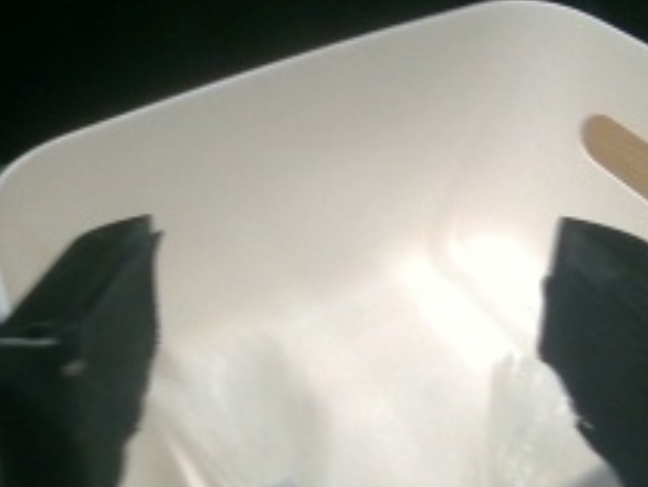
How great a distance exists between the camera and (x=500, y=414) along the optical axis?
32.6 centimetres

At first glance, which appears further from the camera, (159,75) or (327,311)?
(159,75)

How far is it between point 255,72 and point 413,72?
80 mm

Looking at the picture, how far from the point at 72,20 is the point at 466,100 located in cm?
90.8

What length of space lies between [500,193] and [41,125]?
99.6 centimetres

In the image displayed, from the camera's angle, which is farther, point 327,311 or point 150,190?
point 327,311

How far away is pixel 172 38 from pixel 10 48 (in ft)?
0.882

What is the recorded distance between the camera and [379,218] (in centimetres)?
35.7

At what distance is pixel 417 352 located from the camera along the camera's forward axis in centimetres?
34.9

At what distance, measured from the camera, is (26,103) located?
1102mm

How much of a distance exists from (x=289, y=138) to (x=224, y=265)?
6.9 centimetres

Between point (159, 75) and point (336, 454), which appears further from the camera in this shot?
point (159, 75)

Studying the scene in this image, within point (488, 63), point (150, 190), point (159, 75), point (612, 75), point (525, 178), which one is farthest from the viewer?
point (159, 75)

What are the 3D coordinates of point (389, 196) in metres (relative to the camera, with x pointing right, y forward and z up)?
(0.033, 0.350, 0.024)

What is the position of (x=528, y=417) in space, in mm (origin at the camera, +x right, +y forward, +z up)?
(95, 323, -81)

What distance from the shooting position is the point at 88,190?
0.823 ft

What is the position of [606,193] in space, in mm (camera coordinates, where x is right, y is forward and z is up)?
(130, 318, 23)

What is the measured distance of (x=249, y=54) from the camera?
1.269 m

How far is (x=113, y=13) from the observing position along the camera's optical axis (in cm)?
107.8

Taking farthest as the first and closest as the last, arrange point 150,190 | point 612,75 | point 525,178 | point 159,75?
point 159,75, point 525,178, point 612,75, point 150,190

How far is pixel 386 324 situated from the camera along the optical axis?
35.9cm

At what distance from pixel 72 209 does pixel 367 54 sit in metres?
0.137

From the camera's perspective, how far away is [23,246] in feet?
0.761
